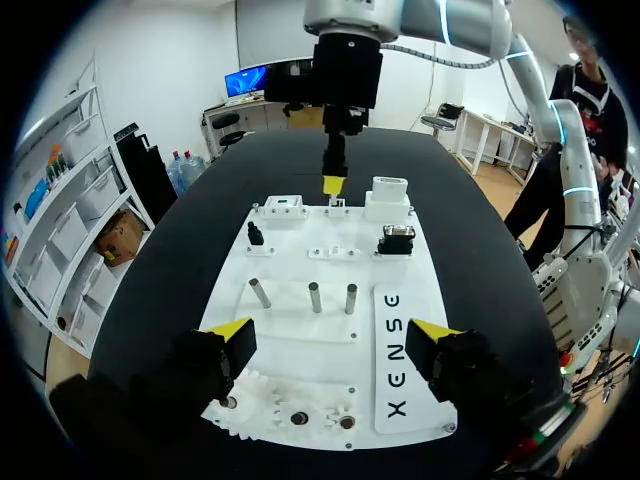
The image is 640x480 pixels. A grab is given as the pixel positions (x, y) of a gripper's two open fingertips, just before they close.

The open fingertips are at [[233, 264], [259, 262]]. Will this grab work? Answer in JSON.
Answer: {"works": false, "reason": "misses"}

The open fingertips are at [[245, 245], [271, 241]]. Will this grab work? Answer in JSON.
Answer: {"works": true}

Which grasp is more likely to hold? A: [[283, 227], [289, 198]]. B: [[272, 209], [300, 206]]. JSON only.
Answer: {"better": "A", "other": "too_narrow"}

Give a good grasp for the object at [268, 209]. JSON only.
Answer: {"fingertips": [[261, 210], [312, 213]]}

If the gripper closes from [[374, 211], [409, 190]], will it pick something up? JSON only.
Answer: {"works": true}

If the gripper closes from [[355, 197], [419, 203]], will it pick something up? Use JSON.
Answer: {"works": true}

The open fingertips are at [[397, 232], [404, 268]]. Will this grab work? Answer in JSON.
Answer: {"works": true}

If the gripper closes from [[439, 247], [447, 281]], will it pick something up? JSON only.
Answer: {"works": false, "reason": "misses"}

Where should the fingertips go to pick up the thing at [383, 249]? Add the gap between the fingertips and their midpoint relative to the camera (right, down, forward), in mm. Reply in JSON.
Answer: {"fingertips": [[367, 262], [416, 237]], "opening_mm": 75, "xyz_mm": [73, 5, 231]}

